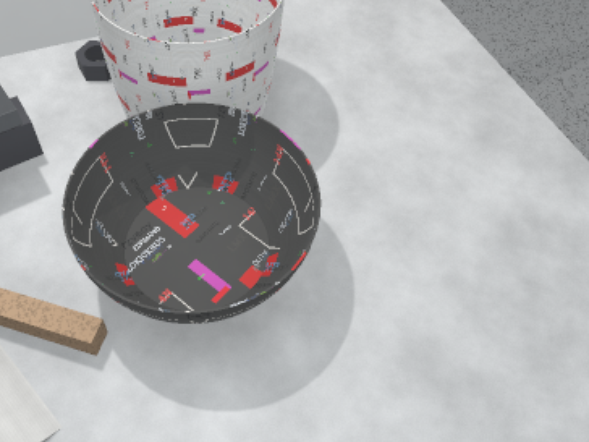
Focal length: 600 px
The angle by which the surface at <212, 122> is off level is 77 degrees.
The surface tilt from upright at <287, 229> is 34 degrees.
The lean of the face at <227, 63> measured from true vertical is 1 degree.
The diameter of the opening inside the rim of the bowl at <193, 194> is 185 millimeters.
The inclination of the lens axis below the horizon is 56 degrees.
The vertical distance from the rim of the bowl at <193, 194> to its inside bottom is 71 millimeters.
